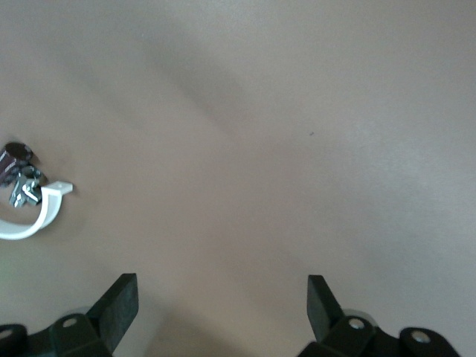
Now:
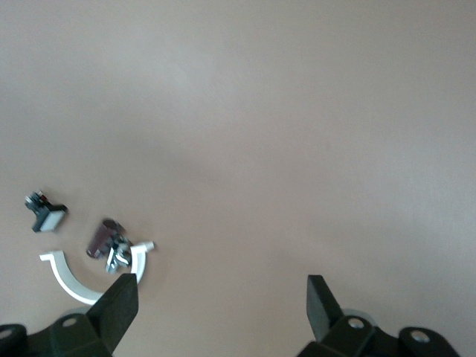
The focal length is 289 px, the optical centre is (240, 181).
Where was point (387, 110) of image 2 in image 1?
[397, 116]
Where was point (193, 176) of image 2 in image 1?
[133, 121]
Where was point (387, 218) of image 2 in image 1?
[345, 235]
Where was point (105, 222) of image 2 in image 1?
[11, 149]
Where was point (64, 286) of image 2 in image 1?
out of view
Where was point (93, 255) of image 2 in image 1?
out of view
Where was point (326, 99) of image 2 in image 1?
[329, 76]
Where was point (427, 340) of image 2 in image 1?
on the gripper
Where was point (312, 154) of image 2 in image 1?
[288, 141]
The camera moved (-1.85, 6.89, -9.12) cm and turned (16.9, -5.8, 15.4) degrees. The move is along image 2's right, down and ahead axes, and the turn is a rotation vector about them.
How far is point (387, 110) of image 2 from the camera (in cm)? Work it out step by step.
In image 1: (397, 116)
Lens distortion: small
Corrected for the turn = (397, 116) rotated by (-16.9, 5.8, -15.4) degrees = (417, 156)
Parallax in y = 156 - 110 = 46 px
Pixels from centre = 156 - 181 = -25 px
Depth = (focal length * move down - pixels from centre * move ahead) / parallax = (289 * 6.89 - (-25) * (-9.12)) / 46 = (1991.21 - 228) / 46 = 1763.21 / 46 = 38.3 cm
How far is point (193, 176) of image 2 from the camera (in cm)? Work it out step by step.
In image 1: (133, 121)
Lens distortion: small
Corrected for the turn = (133, 121) rotated by (-16.9, 5.8, -15.4) degrees = (165, 232)
Parallax in y = 232 - 176 = 56 px
Pixels from centre = 232 - 181 = 51 px
Depth = (focal length * move down - pixels from centre * move ahead) / parallax = (289 * 6.89 - 51 * (-9.12)) / 56 = (1991.21 - (-465.12)) / 56 = 2456.33 / 56 = 43.9 cm
